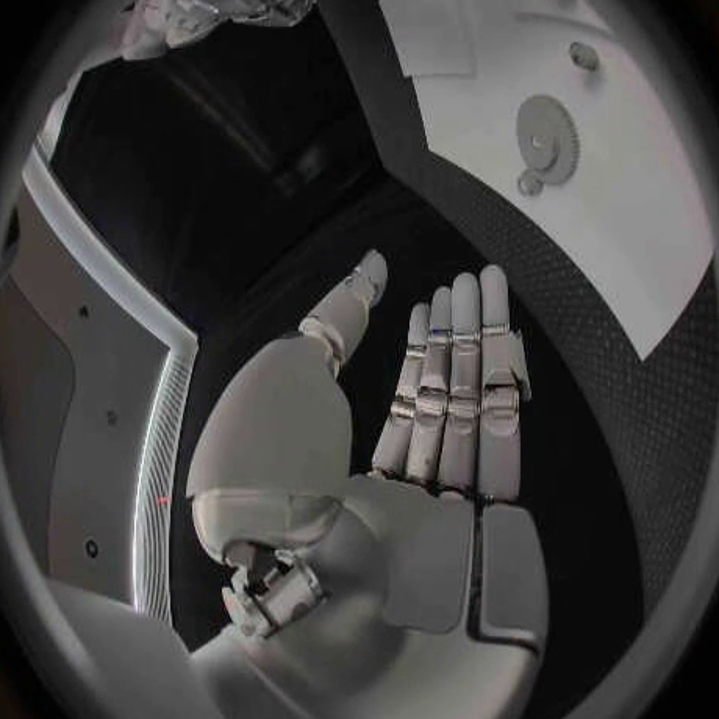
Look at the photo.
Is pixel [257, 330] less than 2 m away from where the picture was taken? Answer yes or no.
Yes
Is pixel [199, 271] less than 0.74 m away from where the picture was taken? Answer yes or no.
No
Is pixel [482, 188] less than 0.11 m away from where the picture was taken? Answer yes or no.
No
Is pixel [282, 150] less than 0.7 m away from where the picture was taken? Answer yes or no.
No
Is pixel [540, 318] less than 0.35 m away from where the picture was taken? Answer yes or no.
Yes
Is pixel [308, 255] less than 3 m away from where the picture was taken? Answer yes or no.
Yes
